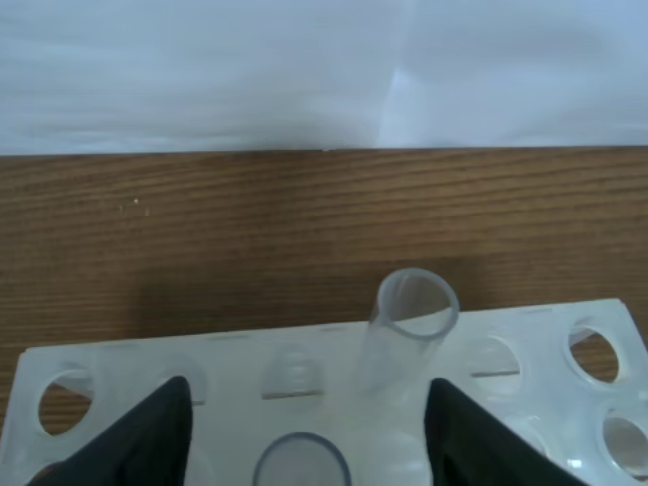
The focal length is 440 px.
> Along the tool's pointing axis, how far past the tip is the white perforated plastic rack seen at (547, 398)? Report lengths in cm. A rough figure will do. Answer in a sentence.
Along the tool axis, the white perforated plastic rack seen at (547, 398) sits beyond the tool tip by 2 cm.
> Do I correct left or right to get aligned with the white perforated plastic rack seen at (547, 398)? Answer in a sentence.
To line up with the white perforated plastic rack seen at (547, 398), the gripper must shift right.
